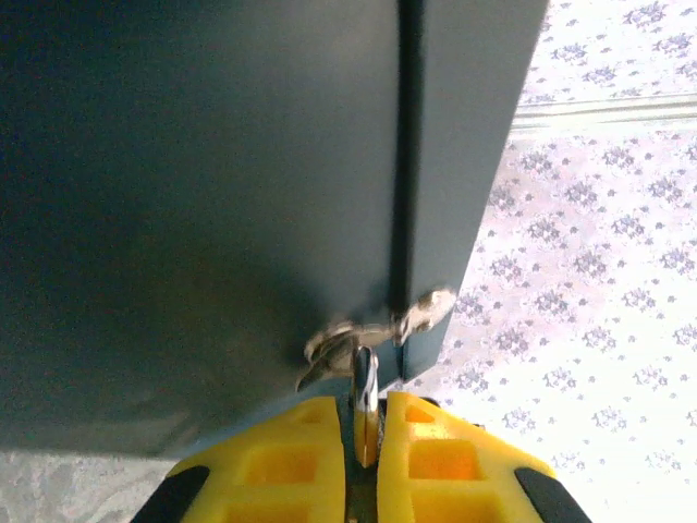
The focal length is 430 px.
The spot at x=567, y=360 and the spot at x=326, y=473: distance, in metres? 0.666
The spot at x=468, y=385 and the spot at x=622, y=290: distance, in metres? 0.274
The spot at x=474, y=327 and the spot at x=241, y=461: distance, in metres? 0.628
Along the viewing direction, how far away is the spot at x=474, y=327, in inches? 25.7
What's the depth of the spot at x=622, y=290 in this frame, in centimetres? 64.0
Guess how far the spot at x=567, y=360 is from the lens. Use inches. 24.7
